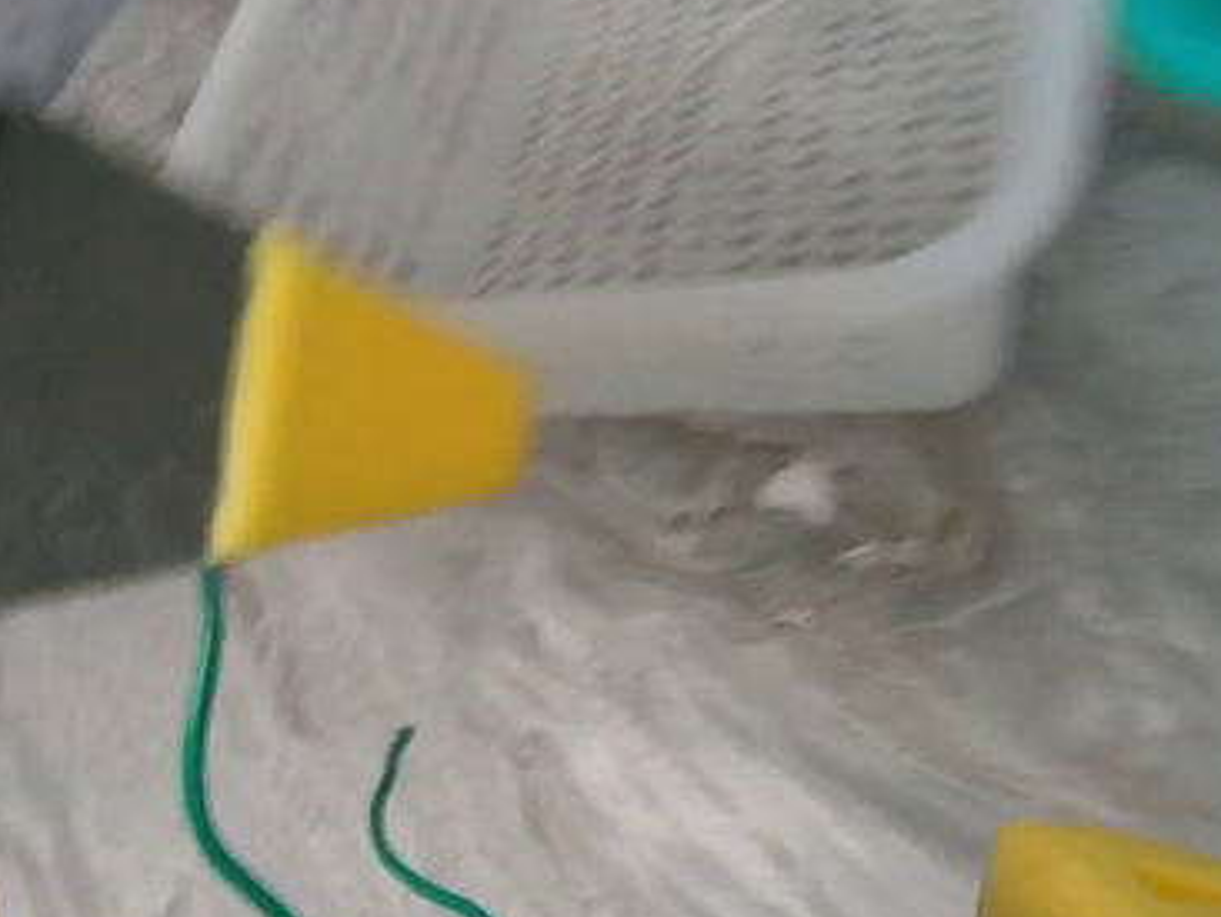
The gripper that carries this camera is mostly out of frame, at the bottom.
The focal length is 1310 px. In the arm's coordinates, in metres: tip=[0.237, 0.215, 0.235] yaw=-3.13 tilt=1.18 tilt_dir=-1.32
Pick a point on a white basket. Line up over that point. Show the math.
White basket: at (668, 31)
Spot straight below the gripper: below the image
Gap right in the image ~ -0.031 m
Gap up in the image ~ 0.364 m
Image right, in the arm's axes = (cos(yaw), sin(yaw)) = (cos(-3.13), sin(-3.13)) = (-1.000, -0.012)
Image up, in the arm's axes = (-sin(yaw), cos(yaw)) = (0.012, -1.000)
Move = gap right * image right + gap up * image up = -0.031 * (-1.000, -0.012) + 0.364 * (0.012, -1.000) = (0.035, -0.364) m
Goal = tip + move = (0.237, 0.215) + (0.035, -0.364) = (0.272, -0.149) m
Length of the move = sqrt(0.035**2 + (-0.364)**2) = 0.366 m
Already lined up (within 0.02 m)? 0.366 >= 0.02, so no
